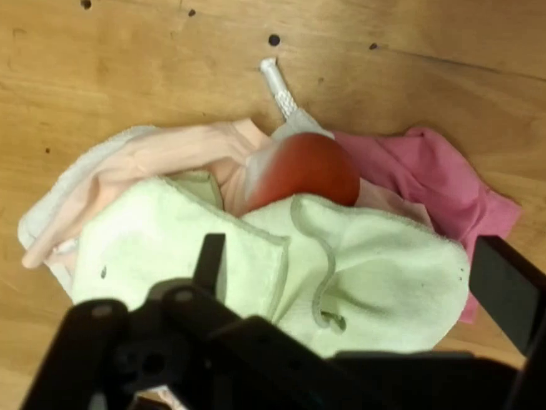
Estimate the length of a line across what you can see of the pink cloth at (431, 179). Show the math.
Real span ≈ 13.5 cm
Edges: (376, 137), (506, 236)
Apparent span = √((506 - 376)² + (236 - 137)²) = 163 px
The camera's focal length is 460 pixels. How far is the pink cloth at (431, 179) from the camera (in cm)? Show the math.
Distance from the camera = focal length × real span / apparent span = 460 × 13.5 / 163 = 38.1 cm
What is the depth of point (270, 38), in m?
0.368
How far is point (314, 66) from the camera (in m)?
0.368
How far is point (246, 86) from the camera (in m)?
0.379
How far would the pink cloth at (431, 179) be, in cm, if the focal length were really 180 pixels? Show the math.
Distance from the camera = focal length × real span / apparent span = 180 × 13.5 / 163 = 14.9 cm
